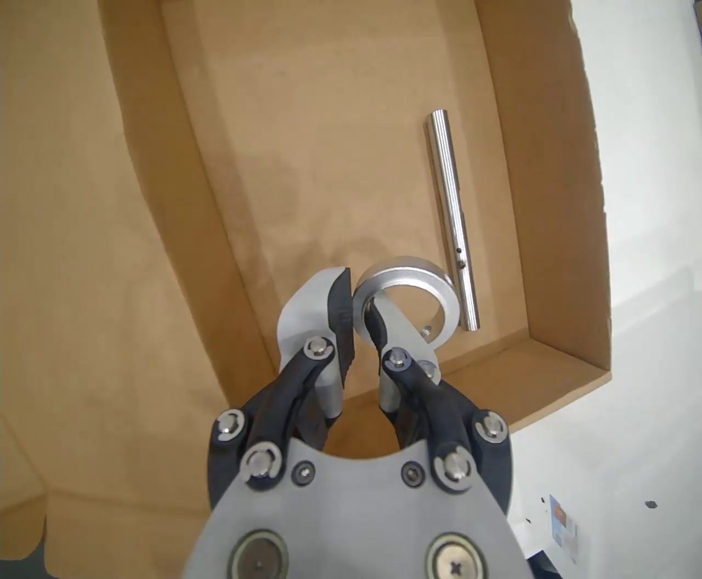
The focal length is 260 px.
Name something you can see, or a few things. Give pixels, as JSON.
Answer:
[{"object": "ring", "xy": [402, 274]}]

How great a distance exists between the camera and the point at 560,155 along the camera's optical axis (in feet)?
0.536

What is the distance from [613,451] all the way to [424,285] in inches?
14.75

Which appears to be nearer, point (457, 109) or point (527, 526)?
point (457, 109)

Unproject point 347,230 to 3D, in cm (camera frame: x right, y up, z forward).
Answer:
(0.5, 4.1, 18.5)

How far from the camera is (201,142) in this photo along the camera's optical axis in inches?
6.27

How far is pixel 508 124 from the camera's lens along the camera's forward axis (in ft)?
0.627

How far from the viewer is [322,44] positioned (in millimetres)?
160

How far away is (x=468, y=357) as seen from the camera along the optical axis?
0.215 m

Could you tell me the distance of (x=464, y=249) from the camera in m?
0.194

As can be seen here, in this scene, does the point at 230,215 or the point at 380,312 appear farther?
the point at 230,215

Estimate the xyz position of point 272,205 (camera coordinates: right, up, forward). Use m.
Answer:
(-0.046, 0.055, 0.174)

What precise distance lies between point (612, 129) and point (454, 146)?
173 mm

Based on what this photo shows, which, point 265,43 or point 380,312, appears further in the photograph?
point 265,43

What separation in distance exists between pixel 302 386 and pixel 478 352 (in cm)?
18.5

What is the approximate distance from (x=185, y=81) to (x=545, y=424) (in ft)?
1.340

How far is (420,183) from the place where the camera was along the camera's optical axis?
0.619 feet

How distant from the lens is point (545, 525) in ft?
0.859
